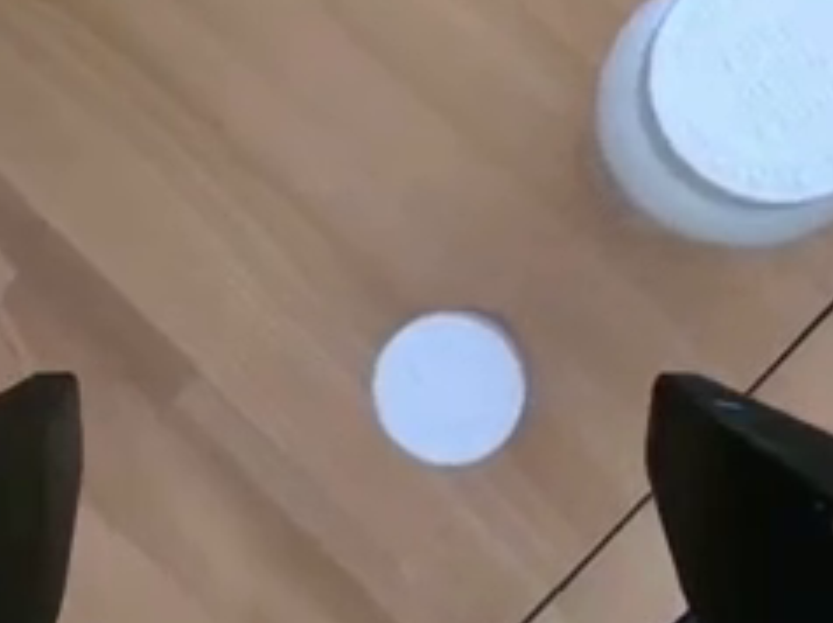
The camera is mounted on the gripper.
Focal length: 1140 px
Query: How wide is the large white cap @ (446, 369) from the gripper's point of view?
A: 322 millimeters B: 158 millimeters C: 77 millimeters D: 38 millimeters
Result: D
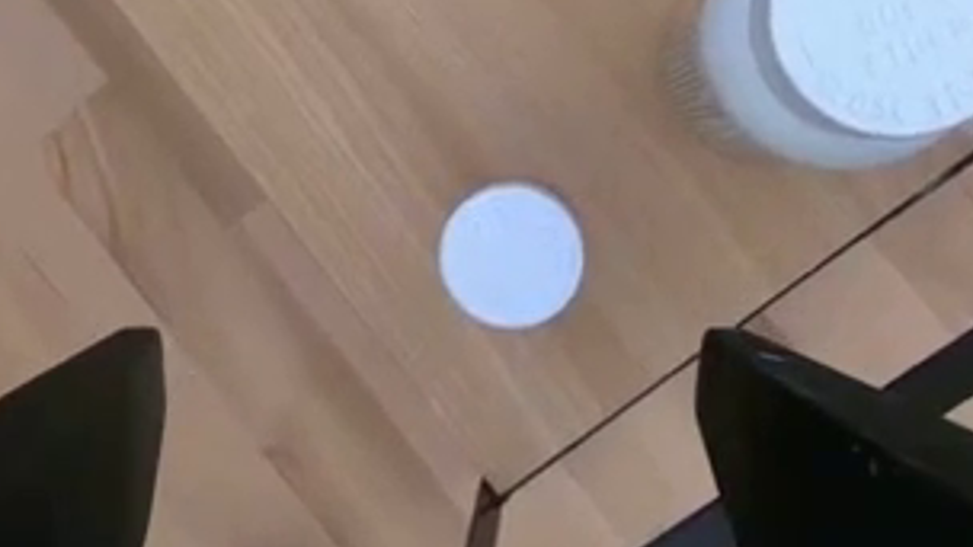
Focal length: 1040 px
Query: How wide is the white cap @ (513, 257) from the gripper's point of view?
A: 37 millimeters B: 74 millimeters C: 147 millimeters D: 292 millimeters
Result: A
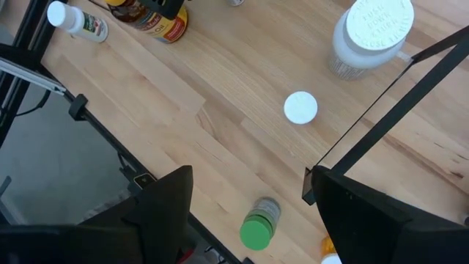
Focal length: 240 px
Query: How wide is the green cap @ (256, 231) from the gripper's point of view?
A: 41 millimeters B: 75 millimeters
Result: A
